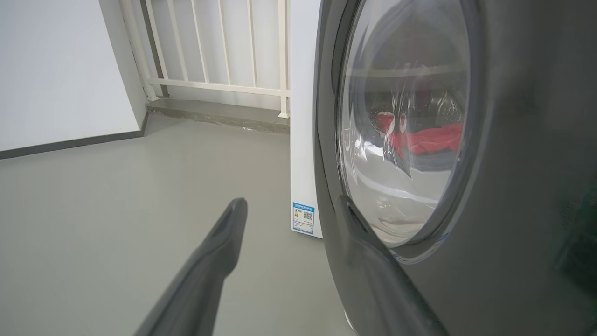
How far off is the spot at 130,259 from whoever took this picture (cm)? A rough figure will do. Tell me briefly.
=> Roughly 59 cm from the viewpoint.
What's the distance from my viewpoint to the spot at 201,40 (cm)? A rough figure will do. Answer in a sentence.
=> It's roughly 114 cm from the lens.
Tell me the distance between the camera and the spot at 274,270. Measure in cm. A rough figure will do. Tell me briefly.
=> Depth: 58 cm.
